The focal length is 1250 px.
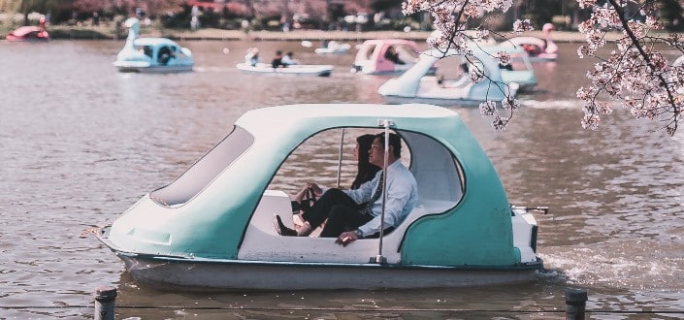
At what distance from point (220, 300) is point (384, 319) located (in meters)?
1.61

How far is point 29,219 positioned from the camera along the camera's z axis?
16.9 meters

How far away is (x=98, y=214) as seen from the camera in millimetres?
17391

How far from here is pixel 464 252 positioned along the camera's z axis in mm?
12211

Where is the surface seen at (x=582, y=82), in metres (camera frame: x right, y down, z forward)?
(9.33, -2.99, 48.41)

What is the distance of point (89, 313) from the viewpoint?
1204 cm

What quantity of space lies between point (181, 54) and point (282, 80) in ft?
23.1

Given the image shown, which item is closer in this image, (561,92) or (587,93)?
(587,93)

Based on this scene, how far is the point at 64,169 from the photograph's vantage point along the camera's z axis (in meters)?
22.2

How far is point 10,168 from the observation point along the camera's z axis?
22.2 metres

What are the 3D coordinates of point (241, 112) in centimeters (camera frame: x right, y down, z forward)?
(-273, -127, 3372)

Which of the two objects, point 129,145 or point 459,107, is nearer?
point 129,145

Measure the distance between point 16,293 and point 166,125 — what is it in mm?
17717

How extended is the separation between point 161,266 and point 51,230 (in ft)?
15.3

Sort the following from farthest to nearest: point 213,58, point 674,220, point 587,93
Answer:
point 213,58, point 674,220, point 587,93

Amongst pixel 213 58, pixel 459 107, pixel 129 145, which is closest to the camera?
pixel 129 145

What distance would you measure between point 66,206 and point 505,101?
340 inches

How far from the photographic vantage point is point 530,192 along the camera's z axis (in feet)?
65.5

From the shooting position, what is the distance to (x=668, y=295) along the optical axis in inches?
507

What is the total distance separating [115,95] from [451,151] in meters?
28.6

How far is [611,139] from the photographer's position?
1110 inches

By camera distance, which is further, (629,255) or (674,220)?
(674,220)

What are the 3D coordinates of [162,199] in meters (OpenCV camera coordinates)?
(-1.79, 0.39, 12.48)
